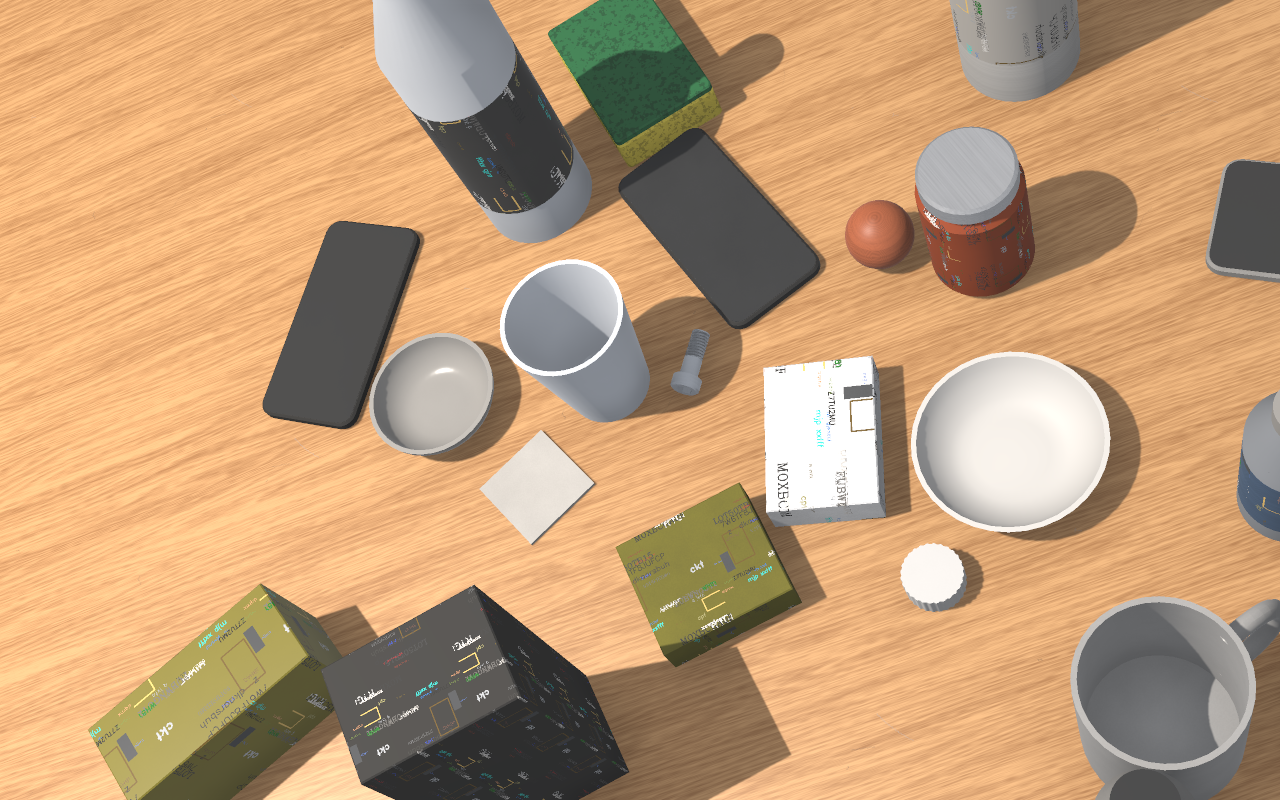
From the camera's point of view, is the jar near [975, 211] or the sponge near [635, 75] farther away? The sponge
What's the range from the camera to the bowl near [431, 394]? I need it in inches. 42.0 in
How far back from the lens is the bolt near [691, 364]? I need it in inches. 39.7 in
